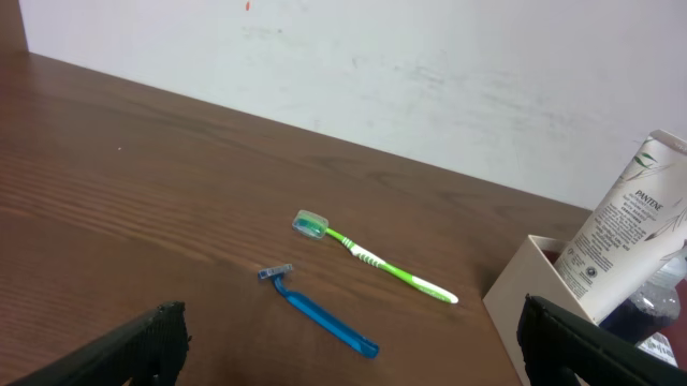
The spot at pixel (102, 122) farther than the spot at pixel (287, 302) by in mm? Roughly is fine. 159 mm.
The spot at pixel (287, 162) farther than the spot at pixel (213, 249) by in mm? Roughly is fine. 176 mm.
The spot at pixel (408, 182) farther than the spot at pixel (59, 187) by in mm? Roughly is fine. 210 mm.
